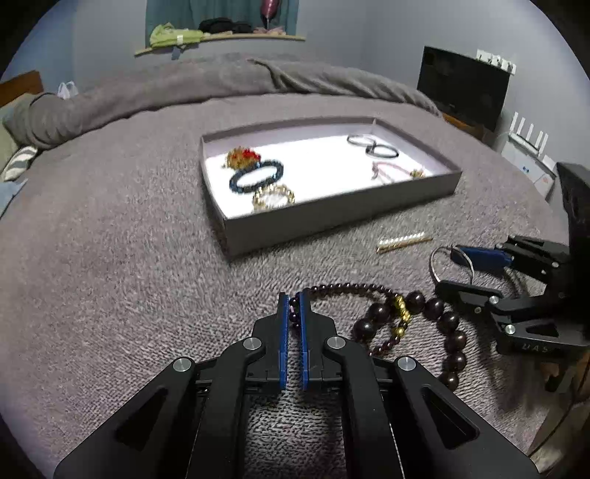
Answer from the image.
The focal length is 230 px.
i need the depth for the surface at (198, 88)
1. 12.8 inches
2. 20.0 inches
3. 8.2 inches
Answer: 2.
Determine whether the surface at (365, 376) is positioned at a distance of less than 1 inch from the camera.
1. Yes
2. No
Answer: 2.
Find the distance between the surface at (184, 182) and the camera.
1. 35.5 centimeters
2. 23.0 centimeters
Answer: 2.
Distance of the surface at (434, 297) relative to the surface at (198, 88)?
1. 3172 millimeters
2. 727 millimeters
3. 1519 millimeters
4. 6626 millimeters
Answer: 2.
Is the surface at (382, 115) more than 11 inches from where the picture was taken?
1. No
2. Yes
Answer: 2.
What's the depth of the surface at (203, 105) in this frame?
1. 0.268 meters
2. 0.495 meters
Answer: 2.
